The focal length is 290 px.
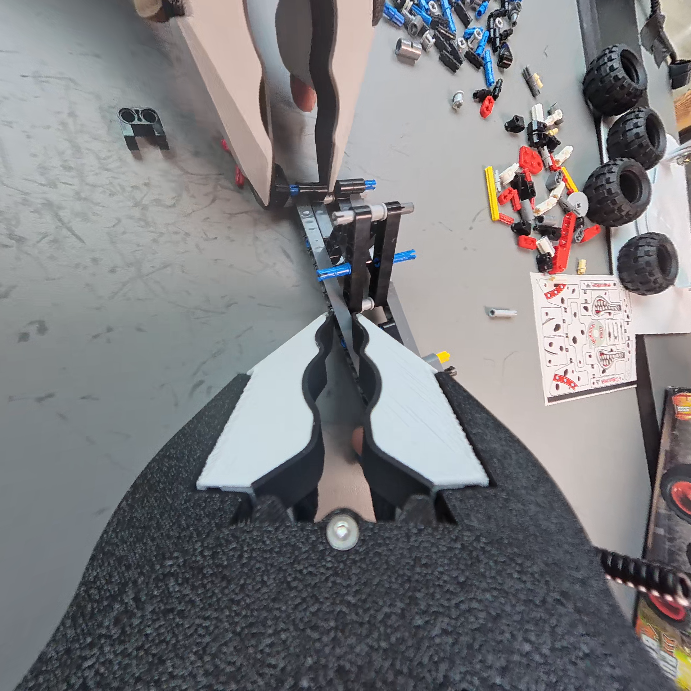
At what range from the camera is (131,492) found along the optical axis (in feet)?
0.202

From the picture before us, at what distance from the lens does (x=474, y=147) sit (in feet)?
0.706

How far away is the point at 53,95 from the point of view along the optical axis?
12.1 centimetres

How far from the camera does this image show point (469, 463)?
0.068m

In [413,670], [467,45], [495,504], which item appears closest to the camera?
[413,670]

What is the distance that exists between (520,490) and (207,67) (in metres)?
0.156

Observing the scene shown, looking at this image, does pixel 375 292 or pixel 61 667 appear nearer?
pixel 61 667

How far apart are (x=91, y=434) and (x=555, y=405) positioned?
0.976 feet

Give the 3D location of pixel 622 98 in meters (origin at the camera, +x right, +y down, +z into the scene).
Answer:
(0.246, -0.219, 0.258)

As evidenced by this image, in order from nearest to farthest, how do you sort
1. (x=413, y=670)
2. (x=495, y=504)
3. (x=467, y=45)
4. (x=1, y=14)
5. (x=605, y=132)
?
(x=413, y=670) < (x=495, y=504) < (x=1, y=14) < (x=467, y=45) < (x=605, y=132)

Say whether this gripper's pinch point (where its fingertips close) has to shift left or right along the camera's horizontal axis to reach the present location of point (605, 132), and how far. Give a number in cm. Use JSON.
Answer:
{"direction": "right", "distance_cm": 24.9}

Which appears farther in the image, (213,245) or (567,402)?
(567,402)

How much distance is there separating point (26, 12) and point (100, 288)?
11.5 cm

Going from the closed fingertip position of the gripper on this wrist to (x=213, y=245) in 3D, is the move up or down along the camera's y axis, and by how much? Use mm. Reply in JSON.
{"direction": "up", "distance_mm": 34}

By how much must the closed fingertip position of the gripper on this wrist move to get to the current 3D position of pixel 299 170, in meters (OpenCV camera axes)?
(-0.026, -0.083, 0.009)

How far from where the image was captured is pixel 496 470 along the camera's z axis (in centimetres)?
6.6

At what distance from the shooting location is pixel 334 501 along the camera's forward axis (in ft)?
0.520

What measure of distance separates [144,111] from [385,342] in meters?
0.146

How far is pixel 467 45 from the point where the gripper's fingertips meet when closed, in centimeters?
23.9

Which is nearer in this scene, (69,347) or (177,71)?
(69,347)

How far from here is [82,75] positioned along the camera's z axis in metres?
0.125

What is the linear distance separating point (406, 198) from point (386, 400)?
0.510 feet

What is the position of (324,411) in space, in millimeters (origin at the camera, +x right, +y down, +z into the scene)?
(-11, 37, 160)

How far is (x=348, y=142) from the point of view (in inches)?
6.87

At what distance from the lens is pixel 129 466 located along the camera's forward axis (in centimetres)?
12.4

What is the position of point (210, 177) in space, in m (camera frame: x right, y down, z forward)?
(-0.067, -0.083, 0.143)

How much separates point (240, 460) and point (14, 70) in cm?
18.2
